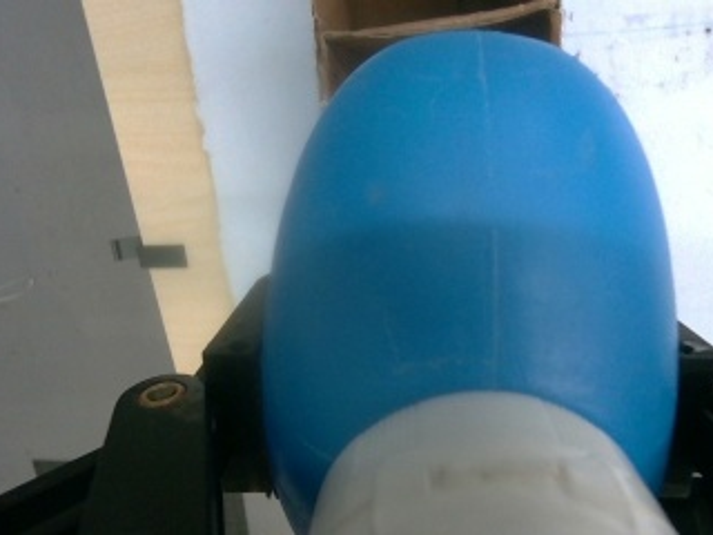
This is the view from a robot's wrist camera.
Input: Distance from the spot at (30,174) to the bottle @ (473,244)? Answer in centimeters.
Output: 119.5 cm.
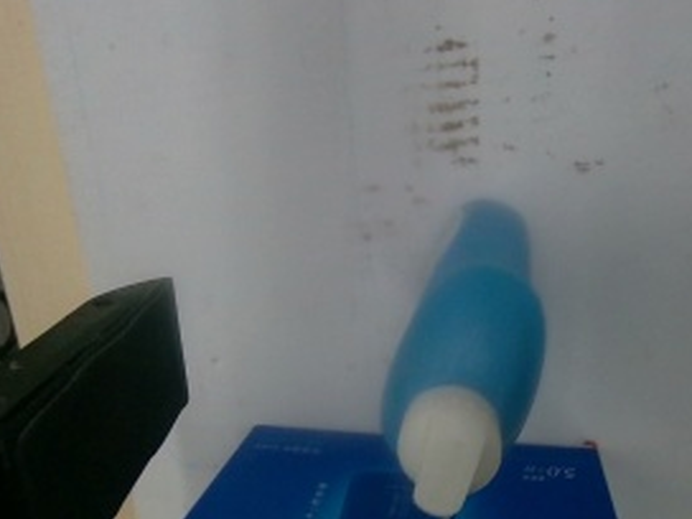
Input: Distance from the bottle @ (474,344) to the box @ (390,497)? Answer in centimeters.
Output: 18.7 cm.
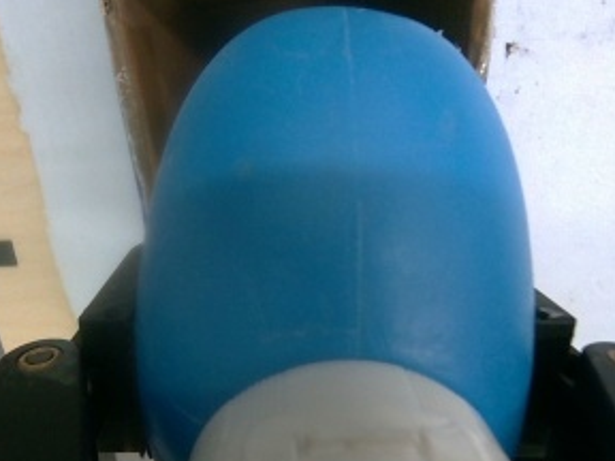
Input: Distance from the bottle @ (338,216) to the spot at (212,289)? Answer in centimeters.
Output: 2.0 cm.
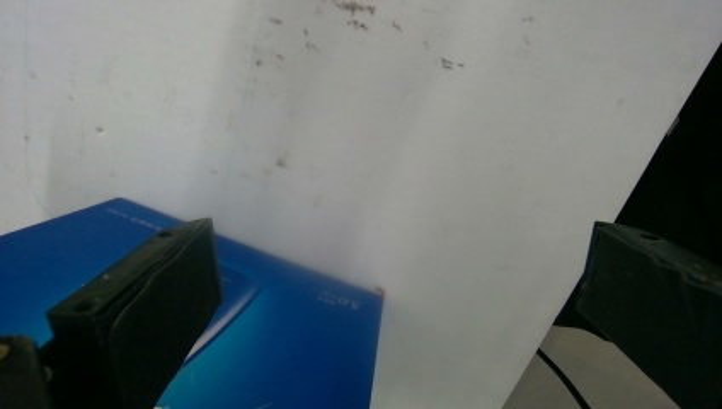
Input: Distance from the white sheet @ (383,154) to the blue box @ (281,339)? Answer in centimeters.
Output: 14.9 cm.
